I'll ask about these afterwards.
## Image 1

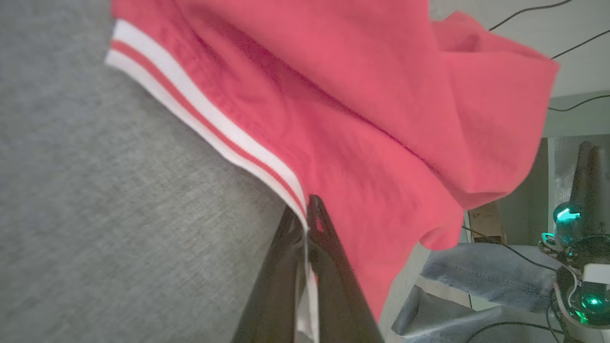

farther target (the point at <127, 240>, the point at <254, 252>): the point at <254, 252>
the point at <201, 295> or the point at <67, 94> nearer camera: the point at <67, 94>
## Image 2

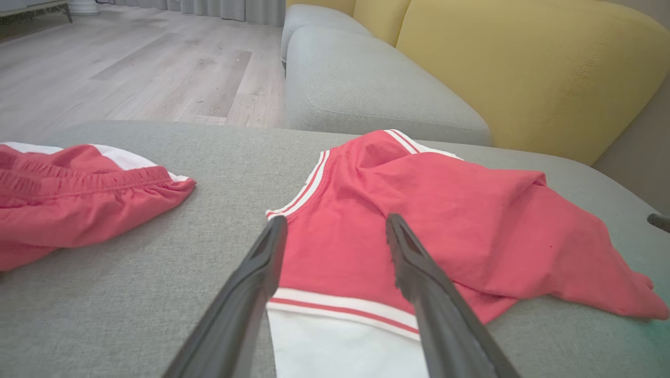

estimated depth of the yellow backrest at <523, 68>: 68.0 cm
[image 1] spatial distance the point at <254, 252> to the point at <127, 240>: 4.7 cm
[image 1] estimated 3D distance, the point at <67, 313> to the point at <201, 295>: 3.9 cm
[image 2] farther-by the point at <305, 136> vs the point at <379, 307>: 21.7 cm
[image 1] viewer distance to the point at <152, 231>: 7.7 cm
